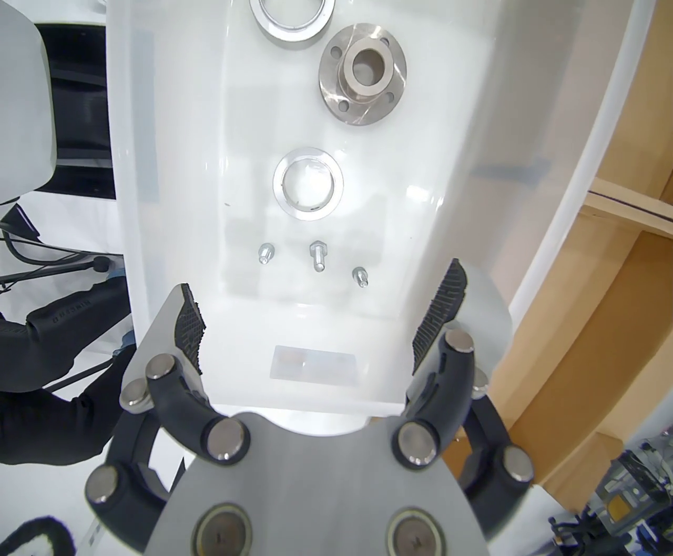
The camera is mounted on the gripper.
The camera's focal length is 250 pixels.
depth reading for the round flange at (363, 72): 0.15 m
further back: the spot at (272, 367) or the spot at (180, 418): The spot at (272, 367)
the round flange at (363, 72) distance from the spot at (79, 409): 0.92 m
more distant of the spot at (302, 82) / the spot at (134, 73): The spot at (302, 82)
